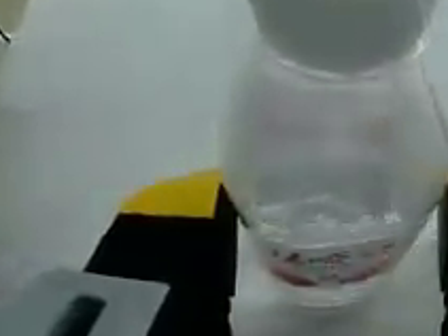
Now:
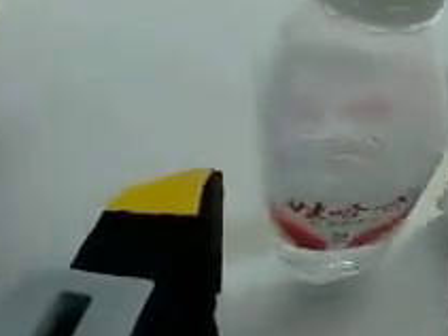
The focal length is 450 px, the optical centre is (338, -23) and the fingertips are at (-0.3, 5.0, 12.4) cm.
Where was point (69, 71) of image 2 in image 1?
[98, 60]
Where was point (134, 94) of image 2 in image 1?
[162, 86]
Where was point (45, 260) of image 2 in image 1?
[66, 250]
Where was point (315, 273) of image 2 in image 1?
[316, 299]
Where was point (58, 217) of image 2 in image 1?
[85, 201]
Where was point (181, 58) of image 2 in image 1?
[211, 51]
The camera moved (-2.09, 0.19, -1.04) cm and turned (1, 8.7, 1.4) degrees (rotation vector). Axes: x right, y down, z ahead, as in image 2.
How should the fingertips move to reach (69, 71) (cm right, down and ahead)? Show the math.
Same point in image 1: (98, 60)
Lens distortion: too large to triangulate
Depth by eye ≈ 25.0 cm
Right of the camera ≈ -17.5 cm
Down from the camera ≈ 6.1 cm
Offset = (right, down, depth) - fingertips = (-17.5, 6.1, 25.0) - (-0.3, 5.0, 12.4) = (-17.2, 1.1, 12.6) cm
Is that point where the fingertips would close? no
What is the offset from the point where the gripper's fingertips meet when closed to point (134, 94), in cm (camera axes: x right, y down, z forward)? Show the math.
Same point in image 1: (162, 86)
Lens distortion: too large to triangulate
Depth by eye ≈ 24.7 cm
Right of the camera ≈ -12.4 cm
Down from the camera ≈ 7.1 cm
Offset = (right, down, depth) - fingertips = (-12.4, 7.1, 24.7) - (-0.3, 5.0, 12.4) = (-12.1, 2.1, 12.3) cm
Is that point where the fingertips would close? no
